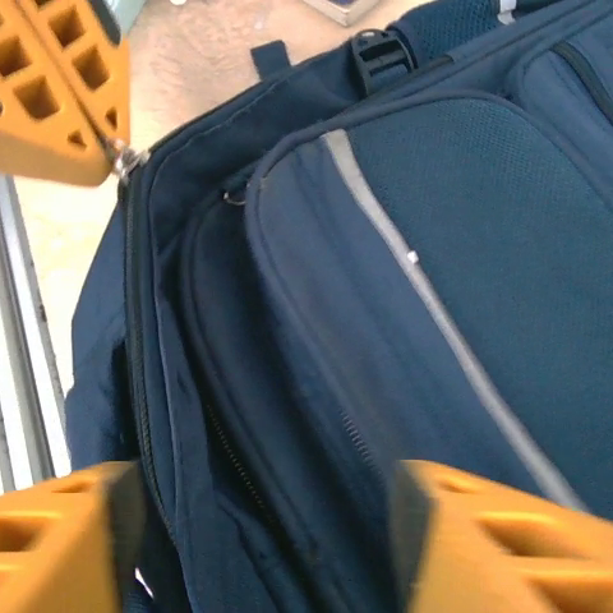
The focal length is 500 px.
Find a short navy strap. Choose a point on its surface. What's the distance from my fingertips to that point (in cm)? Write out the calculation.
Where the fingertips would meet: at (272, 495), depth ≈ 9.4 cm
Short navy strap: at (270, 56), depth ≈ 36.0 cm
Forward = object depth - fingertip depth = 36.0 - 9.4 = 26.6 cm
Right of the fingertips ≈ 0.1 cm
Down from the fingertips ≈ -21.6 cm
Distance = sqrt(forward^2 + right^2 + down^2) = sqrt(26.6^2 + 0.1^2 + (-21.6)^2) = 34.3 cm
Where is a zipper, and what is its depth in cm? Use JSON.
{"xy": [576, 60], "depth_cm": 23.3}
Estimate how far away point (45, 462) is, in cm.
27.9
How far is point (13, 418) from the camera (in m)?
0.289
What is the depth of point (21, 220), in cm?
34.6
